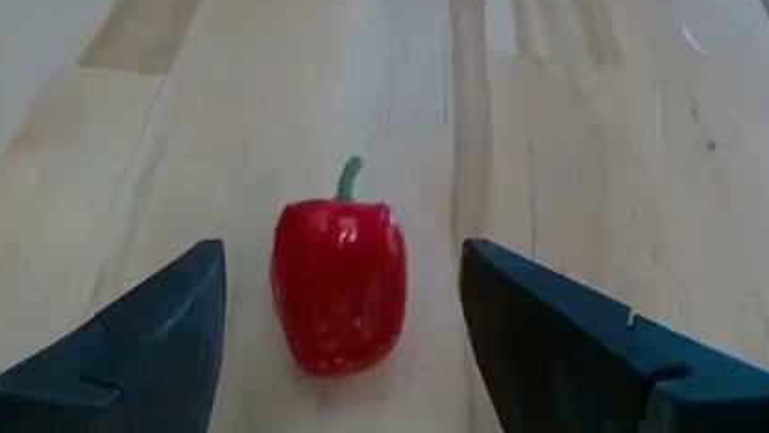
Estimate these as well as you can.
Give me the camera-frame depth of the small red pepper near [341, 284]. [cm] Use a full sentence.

The range from the camera to the small red pepper near [341, 284] is 11.8 cm.

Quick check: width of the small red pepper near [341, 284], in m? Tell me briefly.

The small red pepper near [341, 284] is roughly 0.027 m across.

